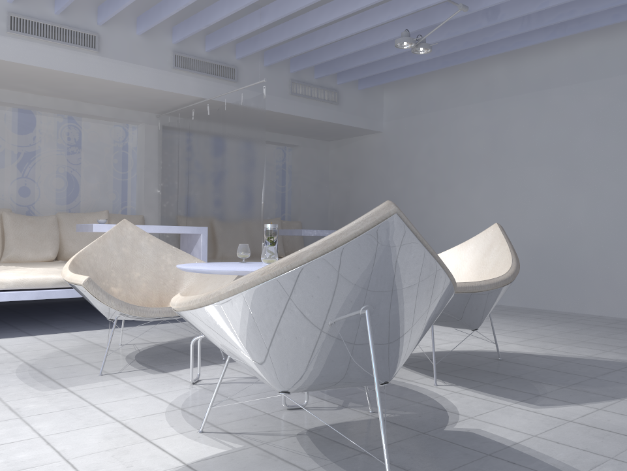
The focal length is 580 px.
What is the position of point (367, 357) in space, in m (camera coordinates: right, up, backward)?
(0.16, -0.35, -1.68)

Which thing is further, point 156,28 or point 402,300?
point 156,28

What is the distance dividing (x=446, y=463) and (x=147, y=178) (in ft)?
17.2

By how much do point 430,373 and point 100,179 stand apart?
14.9ft

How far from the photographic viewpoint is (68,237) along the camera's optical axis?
5619 millimetres

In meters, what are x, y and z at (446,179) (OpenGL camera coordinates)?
(1.50, 0.62, -6.53)

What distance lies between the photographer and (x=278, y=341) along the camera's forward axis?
158 centimetres

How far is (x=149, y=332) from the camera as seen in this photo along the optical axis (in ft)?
13.0

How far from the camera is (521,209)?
5.83m

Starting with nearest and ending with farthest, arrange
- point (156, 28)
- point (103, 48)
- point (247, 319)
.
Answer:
point (247, 319)
point (103, 48)
point (156, 28)

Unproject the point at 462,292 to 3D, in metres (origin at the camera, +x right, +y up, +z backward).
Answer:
(0.66, -0.25, -2.56)

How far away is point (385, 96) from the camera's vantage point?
23.8ft

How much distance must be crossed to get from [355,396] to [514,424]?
64cm

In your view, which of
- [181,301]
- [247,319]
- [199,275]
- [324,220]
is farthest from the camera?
[324,220]

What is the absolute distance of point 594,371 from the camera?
2974 millimetres

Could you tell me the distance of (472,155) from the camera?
6.27 m

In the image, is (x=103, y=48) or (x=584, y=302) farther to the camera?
(x=584, y=302)

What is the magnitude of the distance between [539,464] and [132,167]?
5554mm

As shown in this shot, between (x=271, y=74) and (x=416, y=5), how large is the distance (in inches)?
80.2

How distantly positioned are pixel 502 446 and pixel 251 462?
81 cm

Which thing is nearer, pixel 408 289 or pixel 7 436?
pixel 408 289

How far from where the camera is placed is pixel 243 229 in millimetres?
5044

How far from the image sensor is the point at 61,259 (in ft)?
18.3
